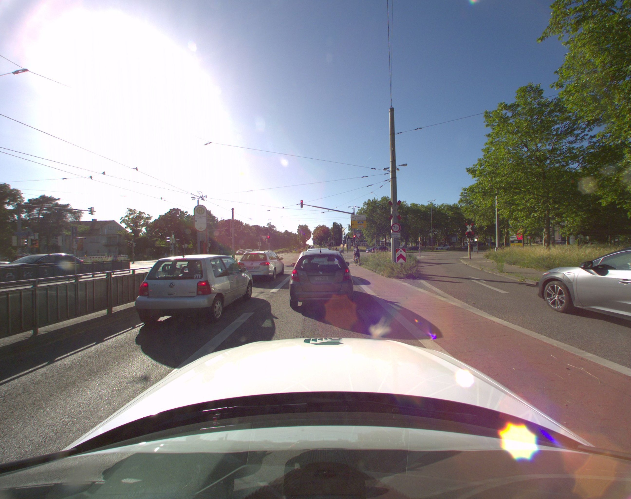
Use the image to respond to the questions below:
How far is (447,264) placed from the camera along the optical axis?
816 inches

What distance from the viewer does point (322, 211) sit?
2466 centimetres

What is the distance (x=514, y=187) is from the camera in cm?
1876

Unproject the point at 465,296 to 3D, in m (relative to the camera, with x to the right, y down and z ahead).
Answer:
(4.56, 1.51, 7.41)

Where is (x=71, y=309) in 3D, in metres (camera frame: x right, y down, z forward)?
(-5.02, 1.22, 4.77)

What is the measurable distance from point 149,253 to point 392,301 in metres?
72.5

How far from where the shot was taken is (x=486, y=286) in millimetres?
9248

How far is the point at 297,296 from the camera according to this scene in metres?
5.80

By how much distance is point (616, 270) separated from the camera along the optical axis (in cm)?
448

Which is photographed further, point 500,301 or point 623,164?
point 623,164

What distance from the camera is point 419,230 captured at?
77.9m

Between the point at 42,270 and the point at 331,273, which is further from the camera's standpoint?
the point at 42,270

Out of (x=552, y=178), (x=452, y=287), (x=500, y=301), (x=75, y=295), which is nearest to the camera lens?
(x=75, y=295)

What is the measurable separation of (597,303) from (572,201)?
19.1 m

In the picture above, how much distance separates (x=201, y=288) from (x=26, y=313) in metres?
2.71

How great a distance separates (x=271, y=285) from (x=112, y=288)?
5.41 meters

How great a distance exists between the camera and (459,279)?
11327 mm

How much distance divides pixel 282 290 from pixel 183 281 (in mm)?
4264

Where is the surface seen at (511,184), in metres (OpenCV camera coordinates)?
(15.82, -5.19, 19.53)

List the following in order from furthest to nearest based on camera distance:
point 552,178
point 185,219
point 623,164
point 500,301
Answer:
point 185,219, point 552,178, point 623,164, point 500,301

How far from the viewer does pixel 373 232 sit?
2952 inches

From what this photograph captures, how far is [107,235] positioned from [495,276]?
339 ft

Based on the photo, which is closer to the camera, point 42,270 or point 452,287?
point 452,287
